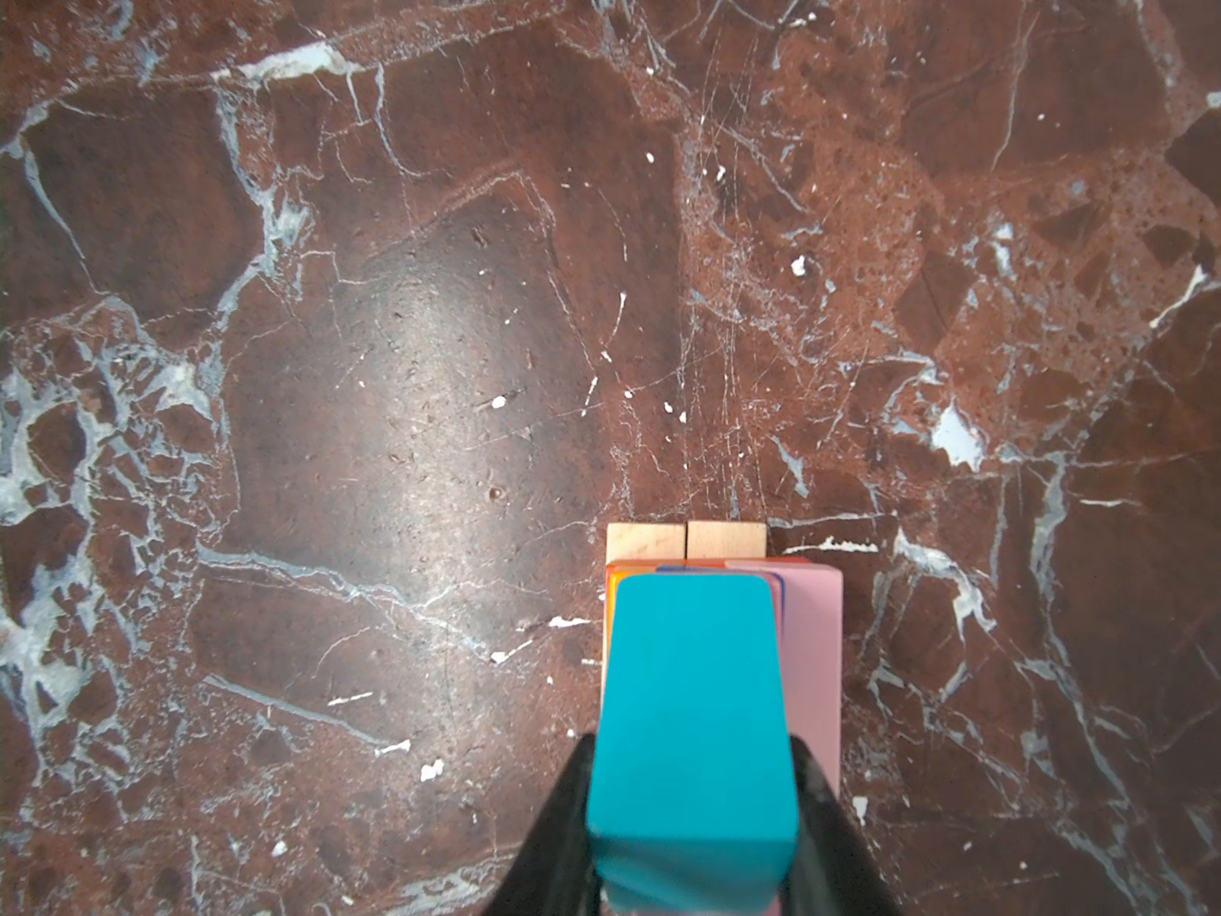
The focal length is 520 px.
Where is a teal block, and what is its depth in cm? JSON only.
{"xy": [694, 799], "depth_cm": 7.6}
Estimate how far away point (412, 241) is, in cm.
18.5
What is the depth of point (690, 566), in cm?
15.3
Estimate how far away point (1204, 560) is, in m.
0.174
